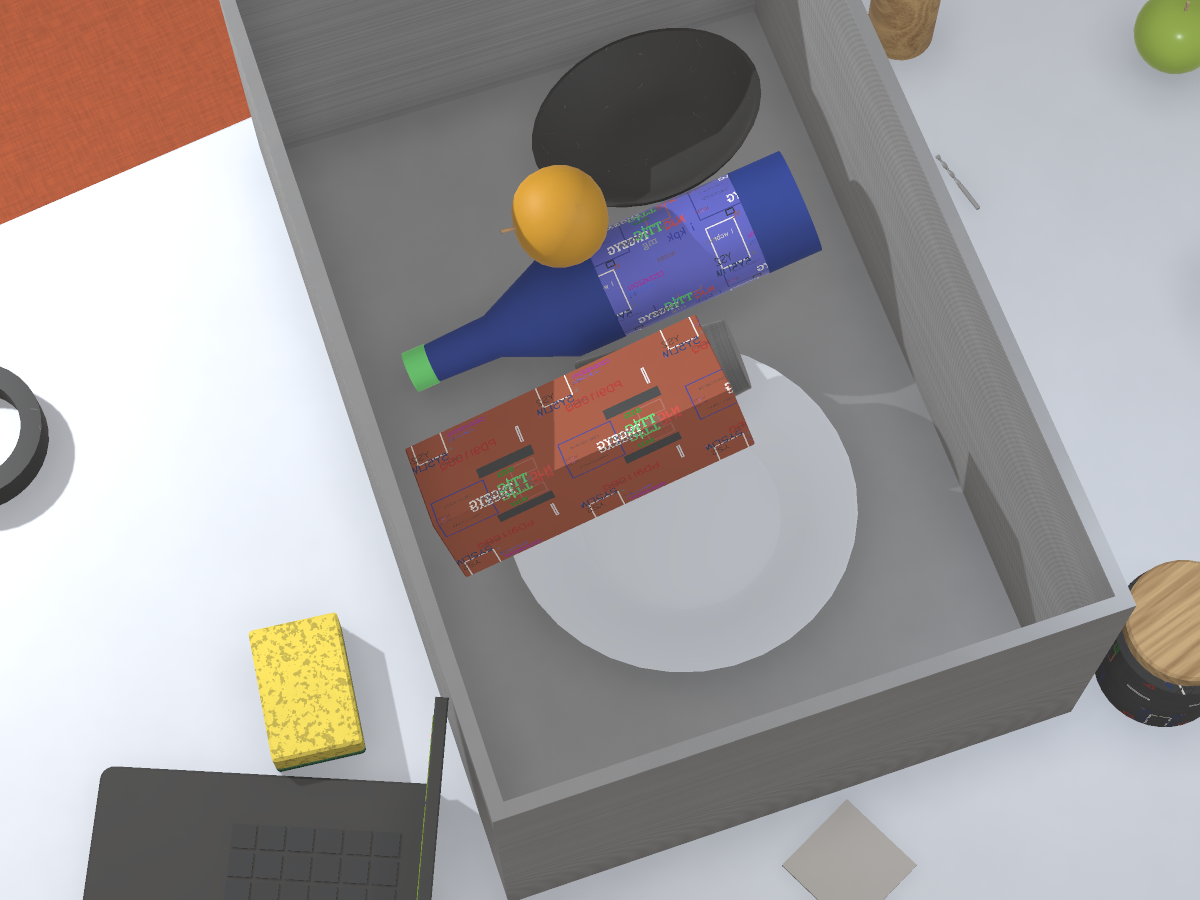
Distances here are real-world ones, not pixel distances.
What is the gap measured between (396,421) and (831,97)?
38.4 cm

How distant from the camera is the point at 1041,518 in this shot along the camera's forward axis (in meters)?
1.51

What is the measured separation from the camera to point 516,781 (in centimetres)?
159.5

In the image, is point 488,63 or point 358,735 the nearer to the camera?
point 358,735

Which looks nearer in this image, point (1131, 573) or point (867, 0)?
point (1131, 573)

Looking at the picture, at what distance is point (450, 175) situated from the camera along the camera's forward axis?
1.77 metres

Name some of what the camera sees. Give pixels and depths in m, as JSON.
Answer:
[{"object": "bottle", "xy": [637, 274], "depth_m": 1.646}, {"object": "sponge", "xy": [306, 692], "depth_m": 1.594}]

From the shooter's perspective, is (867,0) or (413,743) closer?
(413,743)

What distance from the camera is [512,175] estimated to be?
1773 mm

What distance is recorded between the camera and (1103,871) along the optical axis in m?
1.57

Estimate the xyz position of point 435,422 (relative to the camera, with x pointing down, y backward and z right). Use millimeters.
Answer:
(-20, -1696, -117)

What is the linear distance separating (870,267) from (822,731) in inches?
16.81

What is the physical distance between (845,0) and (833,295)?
0.793 feet

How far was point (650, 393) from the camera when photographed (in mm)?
1535

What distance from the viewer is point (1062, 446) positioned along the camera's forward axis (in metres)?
1.45

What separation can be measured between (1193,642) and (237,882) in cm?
63.7

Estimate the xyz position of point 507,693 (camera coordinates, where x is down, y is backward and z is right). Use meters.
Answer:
(0.165, -1.618, -0.063)

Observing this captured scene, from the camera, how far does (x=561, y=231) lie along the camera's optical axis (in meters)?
1.60
